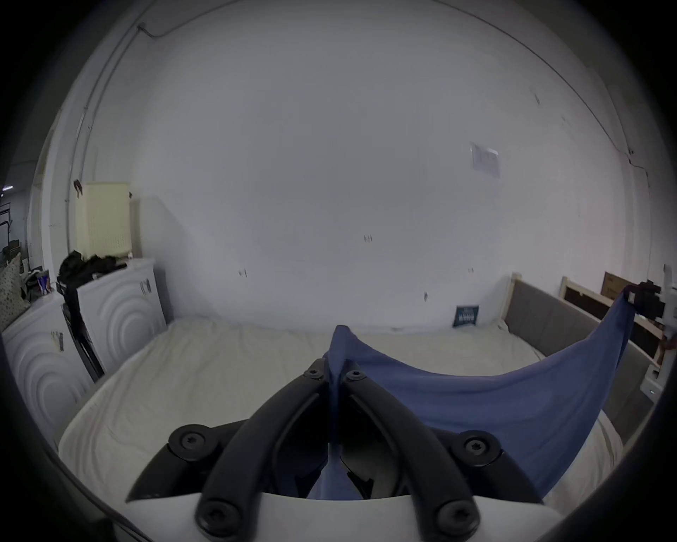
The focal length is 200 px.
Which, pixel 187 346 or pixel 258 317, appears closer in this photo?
pixel 187 346

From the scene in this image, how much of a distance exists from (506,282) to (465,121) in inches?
39.62

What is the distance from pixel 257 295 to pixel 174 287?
2.088ft

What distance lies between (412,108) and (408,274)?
0.887 meters

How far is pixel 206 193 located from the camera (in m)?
0.888

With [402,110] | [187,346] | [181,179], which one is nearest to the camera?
[187,346]

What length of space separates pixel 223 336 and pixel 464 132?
164.9 cm

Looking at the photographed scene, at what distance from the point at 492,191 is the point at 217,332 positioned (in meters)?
1.650

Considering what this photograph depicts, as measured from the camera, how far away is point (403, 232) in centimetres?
93.8

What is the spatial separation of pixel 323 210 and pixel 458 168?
0.745 metres

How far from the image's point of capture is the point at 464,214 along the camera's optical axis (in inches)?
35.71

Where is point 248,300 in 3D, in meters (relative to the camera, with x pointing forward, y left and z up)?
(1.035, 0.504, -0.155)

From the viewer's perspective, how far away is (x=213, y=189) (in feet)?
2.898

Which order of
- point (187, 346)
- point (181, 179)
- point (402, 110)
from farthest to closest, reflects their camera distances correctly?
point (181, 179) → point (402, 110) → point (187, 346)

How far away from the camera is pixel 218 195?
2.926ft

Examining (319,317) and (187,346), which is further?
(319,317)

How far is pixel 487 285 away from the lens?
1.004 meters

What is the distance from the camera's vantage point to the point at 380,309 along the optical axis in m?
1.037

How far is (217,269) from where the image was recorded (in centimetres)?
99.5

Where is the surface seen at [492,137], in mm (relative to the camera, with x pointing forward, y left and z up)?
(776, -904, 794)

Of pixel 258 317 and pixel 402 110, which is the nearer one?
pixel 402 110

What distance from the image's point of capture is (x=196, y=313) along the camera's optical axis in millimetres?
1067

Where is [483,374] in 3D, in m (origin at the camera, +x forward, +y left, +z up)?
(0.608, -0.586, -0.416)
